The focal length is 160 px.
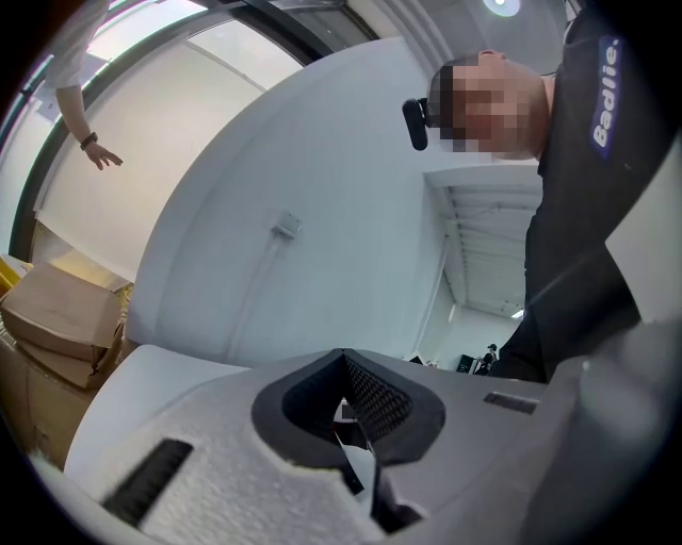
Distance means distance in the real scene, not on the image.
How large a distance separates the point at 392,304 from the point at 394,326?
0.754 feet

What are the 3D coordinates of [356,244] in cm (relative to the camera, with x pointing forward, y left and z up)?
(80.1, -7.2, 13.9)

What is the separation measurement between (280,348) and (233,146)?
2.416ft

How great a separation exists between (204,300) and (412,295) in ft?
4.89

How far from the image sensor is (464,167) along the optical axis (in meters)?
0.98

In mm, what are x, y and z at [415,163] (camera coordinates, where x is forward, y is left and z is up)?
(1140, -615, 917)

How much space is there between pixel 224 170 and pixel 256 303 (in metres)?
0.44

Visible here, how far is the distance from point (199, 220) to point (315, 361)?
50.6 centimetres

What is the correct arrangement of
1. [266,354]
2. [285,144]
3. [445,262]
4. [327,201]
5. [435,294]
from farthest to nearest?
[445,262], [435,294], [327,201], [266,354], [285,144]

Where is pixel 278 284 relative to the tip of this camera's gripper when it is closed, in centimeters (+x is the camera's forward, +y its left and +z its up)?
(45.0, 23.8, 0.6)

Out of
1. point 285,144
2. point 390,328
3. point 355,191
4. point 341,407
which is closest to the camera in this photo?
point 341,407

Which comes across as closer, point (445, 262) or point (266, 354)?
point (266, 354)

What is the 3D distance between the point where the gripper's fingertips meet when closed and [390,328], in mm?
1224

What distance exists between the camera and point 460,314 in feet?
13.77

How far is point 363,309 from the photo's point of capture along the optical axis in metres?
0.92

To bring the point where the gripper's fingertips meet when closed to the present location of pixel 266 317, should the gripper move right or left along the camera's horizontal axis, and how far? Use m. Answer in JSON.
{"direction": "left", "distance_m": 0.281}

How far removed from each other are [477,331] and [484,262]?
2.89 meters

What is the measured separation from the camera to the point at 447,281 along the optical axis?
311.8cm

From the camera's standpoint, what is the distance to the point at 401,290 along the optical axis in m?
1.22

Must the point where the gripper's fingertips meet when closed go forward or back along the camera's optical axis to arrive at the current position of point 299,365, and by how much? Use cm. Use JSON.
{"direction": "back", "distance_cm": 2.5}

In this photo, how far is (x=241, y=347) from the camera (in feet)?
1.59

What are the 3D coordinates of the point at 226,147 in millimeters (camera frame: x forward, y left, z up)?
(342, 341, 368)

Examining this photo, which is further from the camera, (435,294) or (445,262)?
(445,262)

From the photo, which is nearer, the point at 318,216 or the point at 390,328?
the point at 318,216

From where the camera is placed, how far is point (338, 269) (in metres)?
0.74

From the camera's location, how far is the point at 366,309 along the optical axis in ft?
3.07

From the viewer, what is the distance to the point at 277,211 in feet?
1.69
